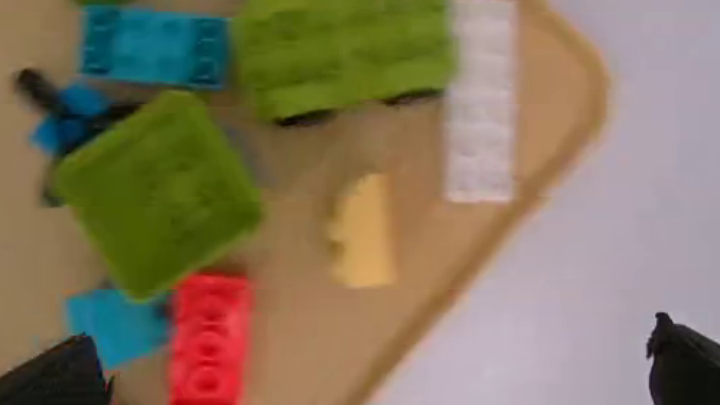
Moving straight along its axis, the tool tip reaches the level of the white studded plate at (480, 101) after 18 cm.
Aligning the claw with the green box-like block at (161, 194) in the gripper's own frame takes 9 cm to the left and 5 cm down.
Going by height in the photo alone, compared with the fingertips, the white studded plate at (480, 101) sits higher.
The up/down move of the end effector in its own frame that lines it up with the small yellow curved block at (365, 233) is 6 cm down.
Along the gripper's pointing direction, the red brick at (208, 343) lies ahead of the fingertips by 12 cm.
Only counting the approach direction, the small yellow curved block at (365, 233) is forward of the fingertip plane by 13 cm.
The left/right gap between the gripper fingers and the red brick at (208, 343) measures 8 cm to the left.
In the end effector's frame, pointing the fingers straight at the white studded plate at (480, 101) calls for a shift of 5 cm to the right and 2 cm down.
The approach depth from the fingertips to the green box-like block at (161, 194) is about 14 cm.
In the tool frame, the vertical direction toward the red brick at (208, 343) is down.
